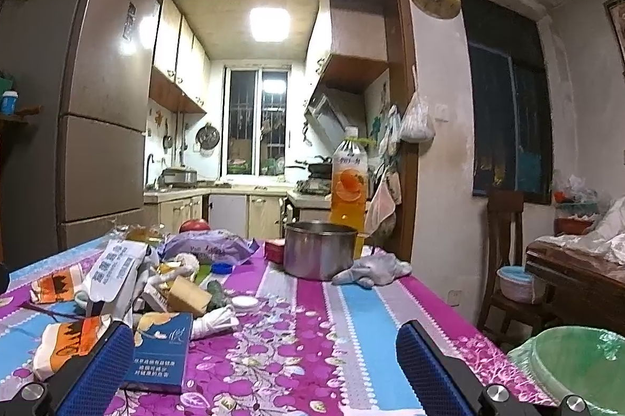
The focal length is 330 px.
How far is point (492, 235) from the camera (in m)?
1.442
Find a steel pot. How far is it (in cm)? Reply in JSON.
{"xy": [317, 250], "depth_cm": 52.2}
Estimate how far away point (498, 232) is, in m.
1.446
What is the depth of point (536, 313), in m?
1.076
